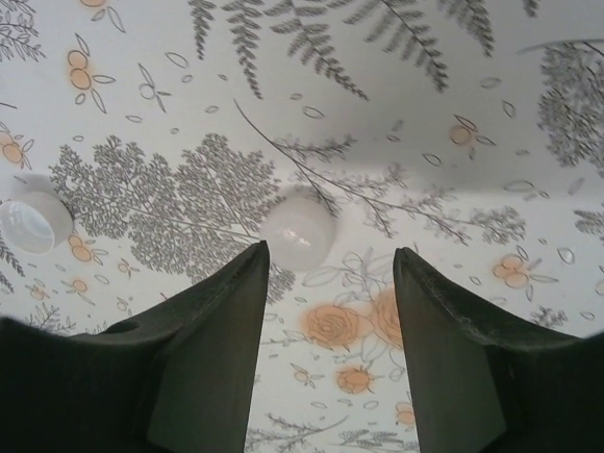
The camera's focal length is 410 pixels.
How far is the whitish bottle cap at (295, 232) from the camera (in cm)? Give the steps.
Actual size ≈ 3.3 cm
Edge pixels: (273, 210), (323, 260)
Size in the image = √((323 - 273)² + (260 - 210)²) = 71 px
Depth = focal length · actual size / size in the image = 410 · 3.3 / 71 = 19.1 cm
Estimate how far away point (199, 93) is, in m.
0.170
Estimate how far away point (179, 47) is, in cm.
16.4
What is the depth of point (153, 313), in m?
0.084
